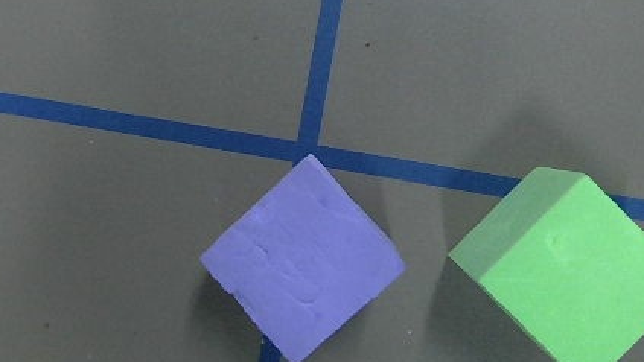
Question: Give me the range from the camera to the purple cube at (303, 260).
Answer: 281 millimeters

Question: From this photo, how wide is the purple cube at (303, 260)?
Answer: 61 millimeters

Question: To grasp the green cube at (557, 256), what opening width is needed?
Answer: 77 millimeters

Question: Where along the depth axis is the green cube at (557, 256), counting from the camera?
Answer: 275 millimeters

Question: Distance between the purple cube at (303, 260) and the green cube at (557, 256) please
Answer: 100 millimeters

